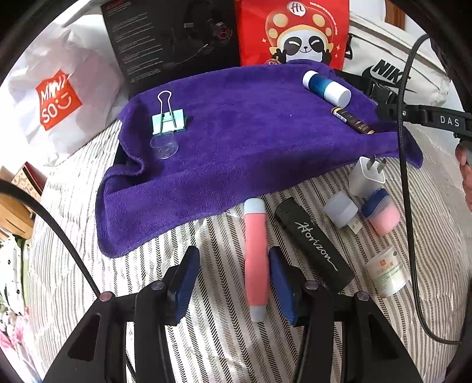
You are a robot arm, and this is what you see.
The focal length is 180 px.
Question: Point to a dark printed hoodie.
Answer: No dark printed hoodie in view, so I can't say.

Question: Give a pixel on a pink tube, and its distance along the optical axis in centimeters.
Answer: (255, 253), 11.4 centimeters

Question: At which pixel can you see the purple plush towel, and how far away, in centimeters?
Answer: (236, 141), 17.8 centimeters

